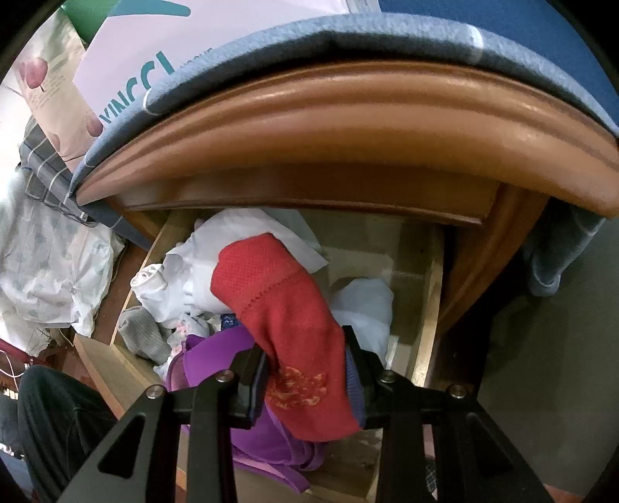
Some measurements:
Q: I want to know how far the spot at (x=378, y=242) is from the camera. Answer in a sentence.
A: Relative to the camera, the spot at (x=378, y=242) sits at a depth of 0.277 m.
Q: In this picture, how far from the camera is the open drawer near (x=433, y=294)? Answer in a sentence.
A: The estimated depth of the open drawer near (x=433, y=294) from the camera is 0.163 m.
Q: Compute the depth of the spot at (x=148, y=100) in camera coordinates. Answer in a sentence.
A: Along the camera's viewing axis, the spot at (x=148, y=100) is 0.071 m out.
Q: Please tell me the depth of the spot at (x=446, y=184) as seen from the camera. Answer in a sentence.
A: The depth of the spot at (x=446, y=184) is 0.092 m.
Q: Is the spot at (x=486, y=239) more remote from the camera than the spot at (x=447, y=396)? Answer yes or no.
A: Yes
